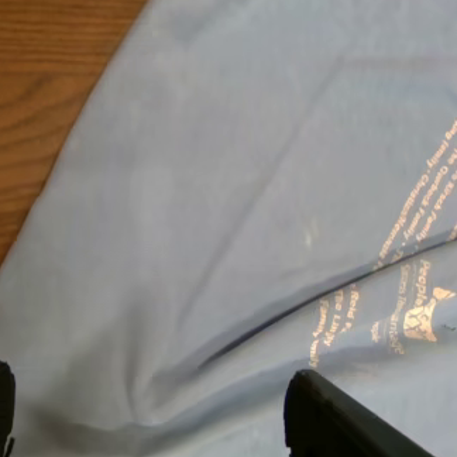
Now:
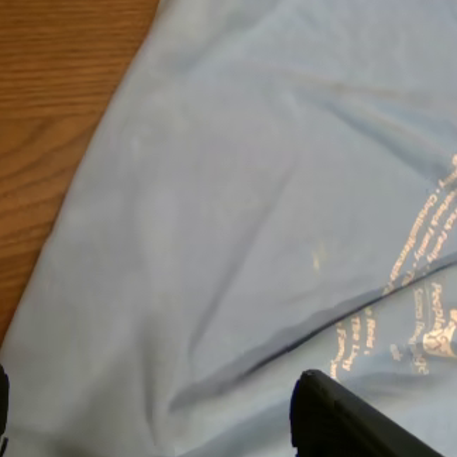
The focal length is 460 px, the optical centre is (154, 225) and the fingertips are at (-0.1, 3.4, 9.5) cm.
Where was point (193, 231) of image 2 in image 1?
[186, 204]
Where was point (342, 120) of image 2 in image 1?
[343, 89]
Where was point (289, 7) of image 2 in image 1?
out of view
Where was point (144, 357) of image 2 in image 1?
[130, 328]
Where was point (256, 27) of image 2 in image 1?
out of view
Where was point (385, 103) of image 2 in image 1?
[387, 70]
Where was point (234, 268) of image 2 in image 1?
[227, 241]
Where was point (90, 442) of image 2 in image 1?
[68, 409]
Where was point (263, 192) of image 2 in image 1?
[259, 165]
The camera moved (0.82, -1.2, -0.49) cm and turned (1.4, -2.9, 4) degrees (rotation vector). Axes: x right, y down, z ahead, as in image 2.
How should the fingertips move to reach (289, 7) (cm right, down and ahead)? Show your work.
Match in image 1: out of view, so can't triangulate
Estimated depth: about 28.3 cm
Right of the camera = (x - centre x) * depth / focal length = (289 - 154) * 28.3 / 460 = 8.3 cm
Down from the camera = (y - centre y) * depth / focal length = (7 - 225) * 28.3 / 460 = -13.4 cm
From the fingertips = (right, down, depth) - fingertips = (8.3, -13.4, 28.3) - (-0.1, 3.4, 9.5) = (8.4, -16.8, 18.8) cm
Between the fingers? no
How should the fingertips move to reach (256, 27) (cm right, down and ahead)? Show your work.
Match in image 1: out of view, so can't triangulate
Estimated depth: about 27.8 cm
Right of the camera = (x - centre x) * depth / focal length = (256 - 154) * 27.8 / 460 = 6.2 cm
Down from the camera = (y - centre y) * depth / focal length = (27 - 225) * 27.8 / 460 = -12.0 cm
From the fingertips = (right, down, depth) - fingertips = (6.2, -12.0, 27.8) - (-0.1, 3.4, 9.5) = (6.3, -15.4, 18.3) cm
Between the fingers? no
